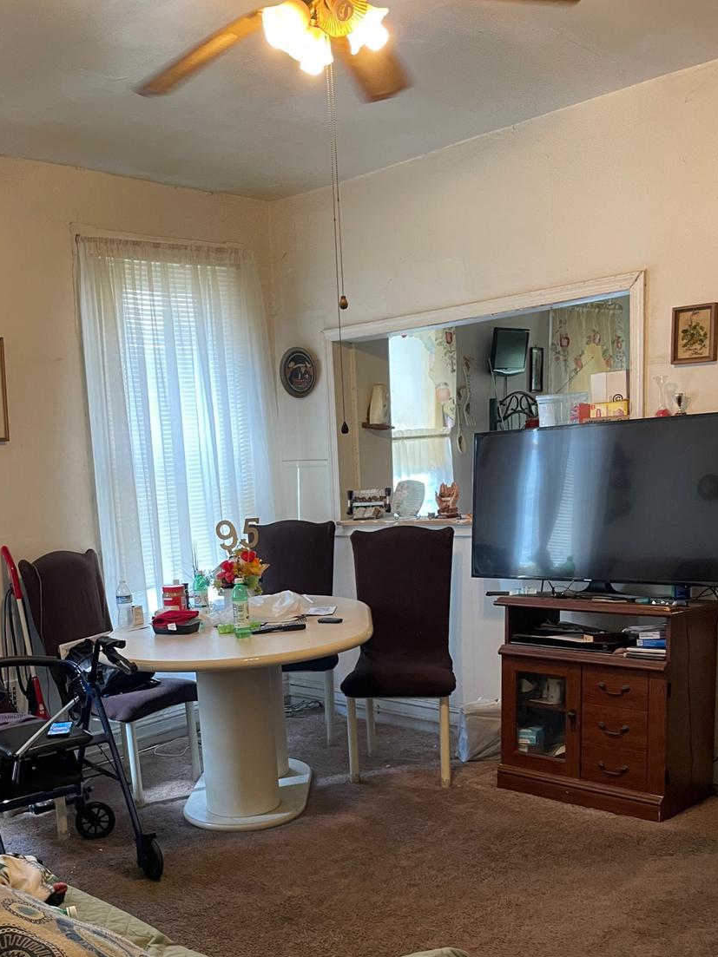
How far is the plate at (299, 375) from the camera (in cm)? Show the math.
Edges: (299, 346), (299, 399)
Physical span ≈ 28.5 cm
Apparent span = 399 - 346 = 53 px
Focal length ≈ 1000 px
Depth = focal length × physical span / apparent span = 1000 × 28.5 / 53 = 537.7 cm
